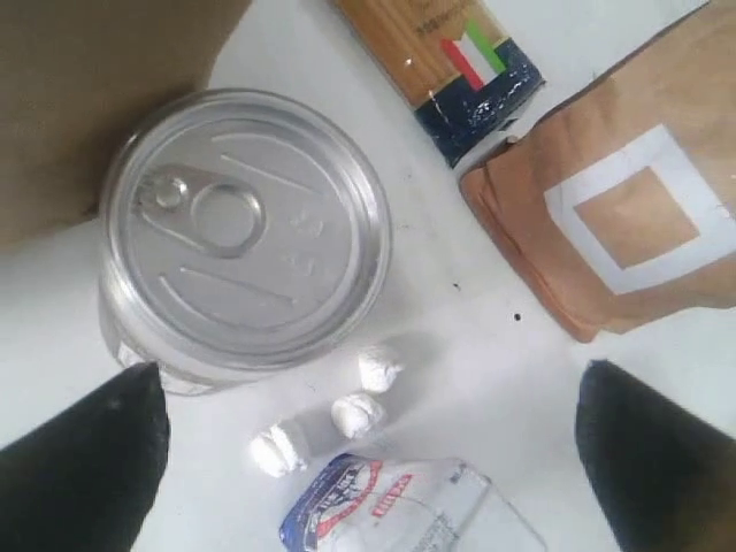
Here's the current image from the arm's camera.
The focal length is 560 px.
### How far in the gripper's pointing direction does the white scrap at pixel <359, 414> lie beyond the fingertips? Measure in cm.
11.2

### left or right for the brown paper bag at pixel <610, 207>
right

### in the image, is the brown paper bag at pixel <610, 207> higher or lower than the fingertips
higher

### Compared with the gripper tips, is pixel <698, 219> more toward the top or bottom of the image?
top

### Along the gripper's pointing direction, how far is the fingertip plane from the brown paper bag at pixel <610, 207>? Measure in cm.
15.3

